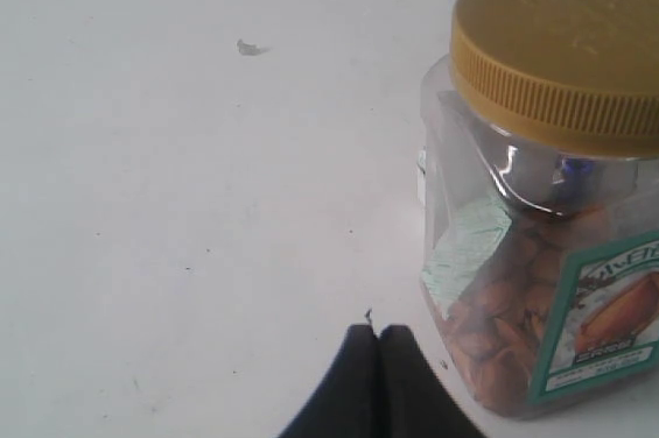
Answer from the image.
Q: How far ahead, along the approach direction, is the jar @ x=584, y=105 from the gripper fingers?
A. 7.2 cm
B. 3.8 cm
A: B
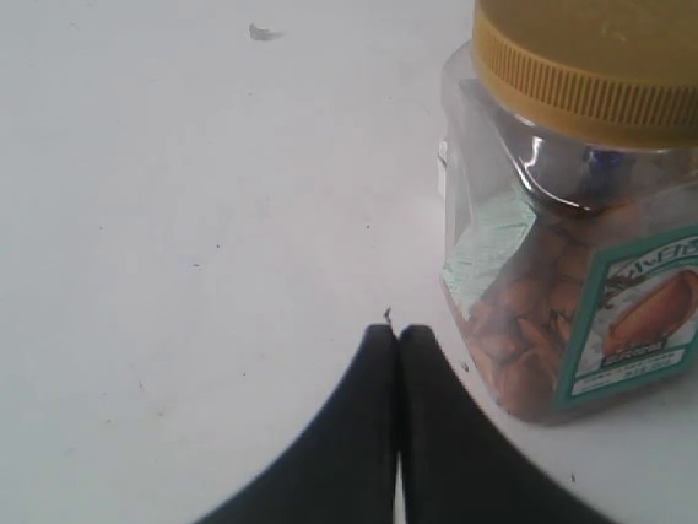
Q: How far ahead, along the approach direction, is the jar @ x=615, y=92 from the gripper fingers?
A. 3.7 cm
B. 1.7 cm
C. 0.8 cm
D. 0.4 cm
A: A
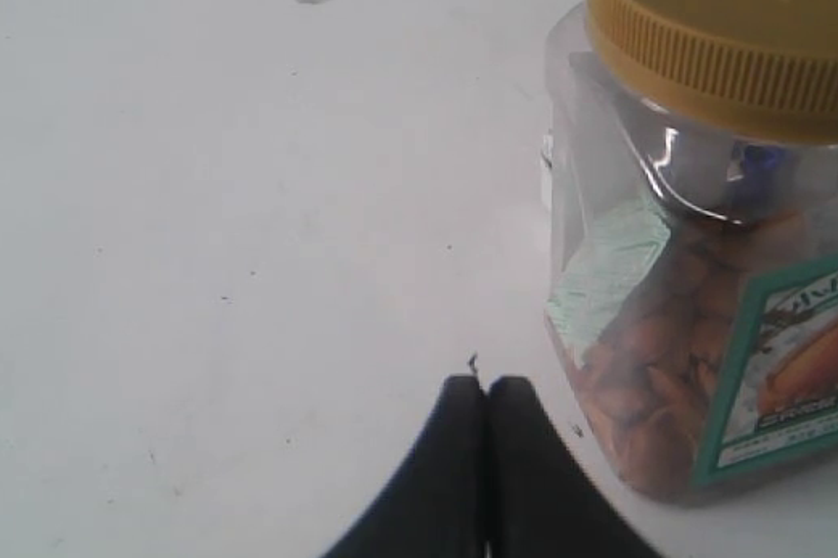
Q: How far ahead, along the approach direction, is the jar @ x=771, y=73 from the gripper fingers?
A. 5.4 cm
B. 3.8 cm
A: B
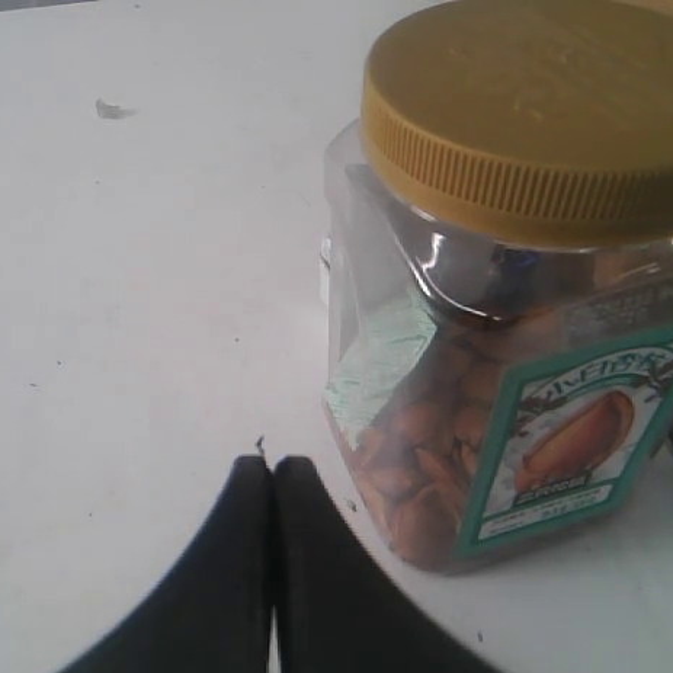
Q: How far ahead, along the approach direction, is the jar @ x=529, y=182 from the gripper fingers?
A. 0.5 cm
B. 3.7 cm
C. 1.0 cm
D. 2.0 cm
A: B
